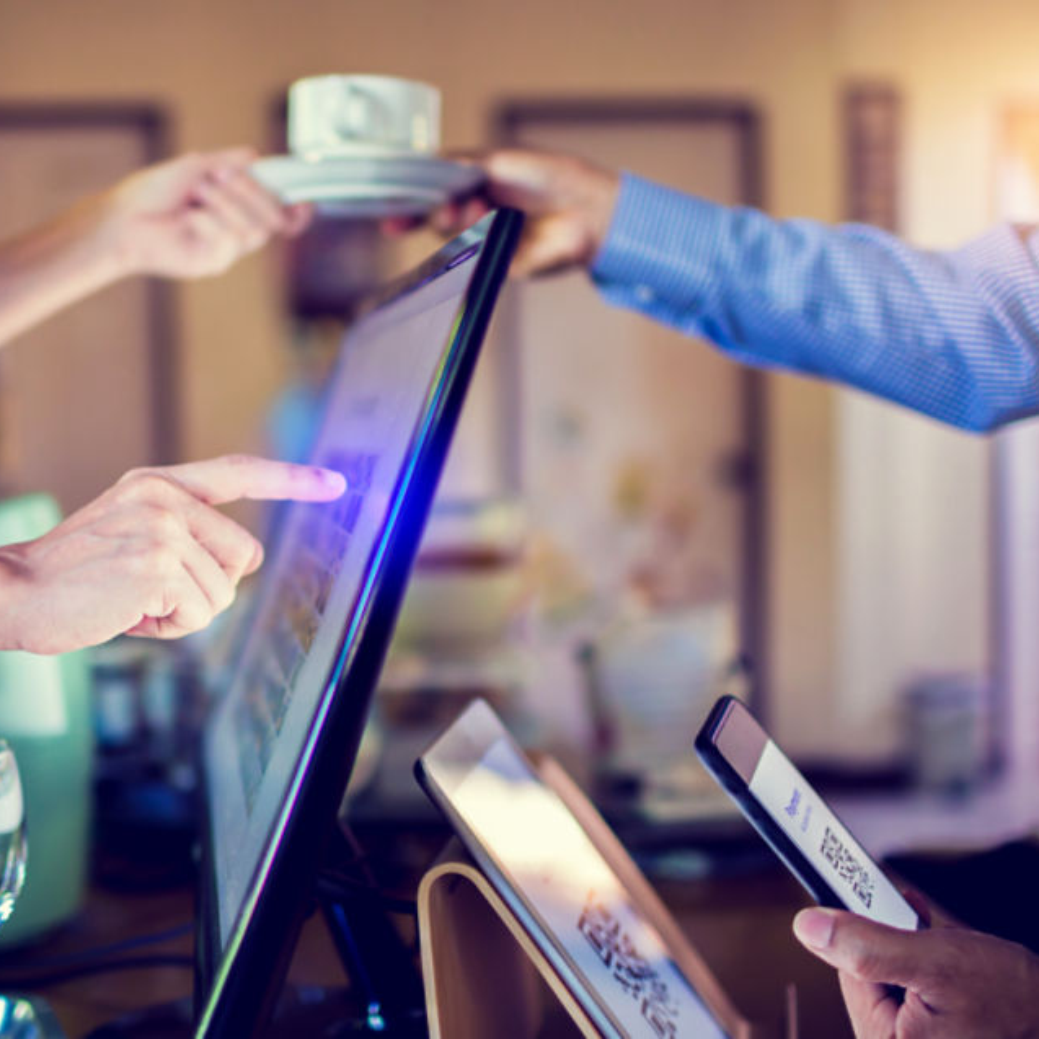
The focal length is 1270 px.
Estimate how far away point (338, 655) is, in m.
0.489
